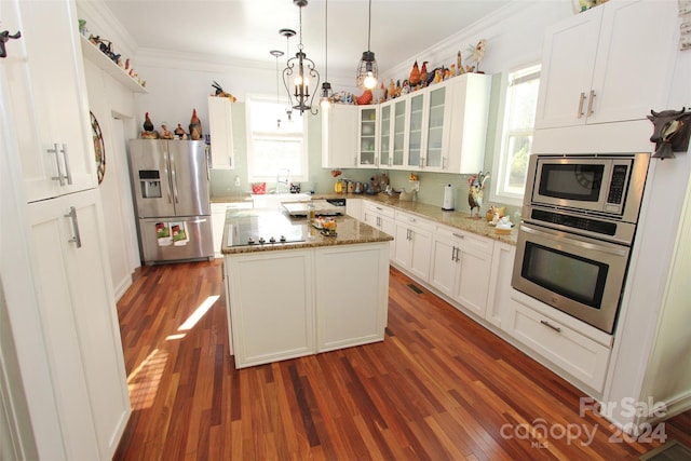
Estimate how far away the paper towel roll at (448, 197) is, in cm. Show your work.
Edges: (448, 184), (448, 211)
True size ≈ 31.9 cm
Apparent size = 211 − 184 = 27 px
Focal length ≈ 310 px
Depth = focal length × true size ÷ apparent size = 310 × 31.9 ÷ 27 = 366.3 cm
